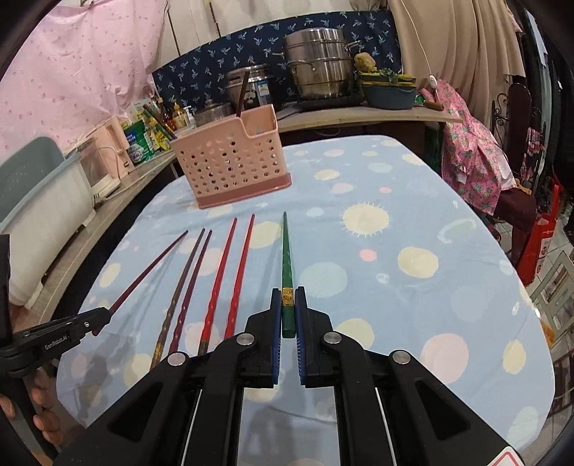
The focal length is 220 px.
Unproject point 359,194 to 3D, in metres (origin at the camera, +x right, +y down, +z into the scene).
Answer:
(0.107, -0.070, 0.319)

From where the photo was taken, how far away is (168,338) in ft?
0.666

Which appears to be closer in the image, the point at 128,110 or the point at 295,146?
the point at 295,146

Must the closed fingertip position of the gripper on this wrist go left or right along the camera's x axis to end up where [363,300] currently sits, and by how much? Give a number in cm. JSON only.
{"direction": "right", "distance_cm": 6.9}

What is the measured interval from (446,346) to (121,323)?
379 millimetres

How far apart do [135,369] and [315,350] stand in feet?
0.777

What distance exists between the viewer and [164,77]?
36.00 inches

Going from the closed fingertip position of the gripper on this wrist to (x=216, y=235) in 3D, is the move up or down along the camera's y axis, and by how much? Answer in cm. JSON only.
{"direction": "up", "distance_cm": 4.4}

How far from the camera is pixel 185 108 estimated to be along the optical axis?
3.321 feet

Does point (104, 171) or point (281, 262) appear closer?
point (281, 262)

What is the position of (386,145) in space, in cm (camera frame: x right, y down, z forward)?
(23.2, -22.6, 45.4)

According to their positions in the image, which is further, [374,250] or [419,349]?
[374,250]

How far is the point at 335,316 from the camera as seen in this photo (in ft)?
0.620

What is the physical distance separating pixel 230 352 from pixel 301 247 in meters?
0.204

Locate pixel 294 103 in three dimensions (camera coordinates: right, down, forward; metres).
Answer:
(0.034, -0.770, 1.071)

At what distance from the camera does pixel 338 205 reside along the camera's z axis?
309 millimetres

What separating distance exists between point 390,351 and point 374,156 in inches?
15.25

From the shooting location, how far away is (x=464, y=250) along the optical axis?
19.6cm

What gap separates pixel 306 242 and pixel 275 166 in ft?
0.543

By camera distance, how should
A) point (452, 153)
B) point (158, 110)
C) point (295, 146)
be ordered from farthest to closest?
point (158, 110) > point (452, 153) > point (295, 146)

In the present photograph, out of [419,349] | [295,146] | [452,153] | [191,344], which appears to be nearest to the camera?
[419,349]

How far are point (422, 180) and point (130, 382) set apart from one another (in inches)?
19.75

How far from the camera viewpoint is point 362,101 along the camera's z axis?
29.44 inches

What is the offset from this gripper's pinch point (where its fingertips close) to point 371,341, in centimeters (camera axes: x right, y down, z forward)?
(6.7, 4.7, 3.3)

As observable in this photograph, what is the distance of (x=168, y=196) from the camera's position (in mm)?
512

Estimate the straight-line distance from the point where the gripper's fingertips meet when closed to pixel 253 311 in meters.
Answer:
0.097

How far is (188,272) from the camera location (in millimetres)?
277
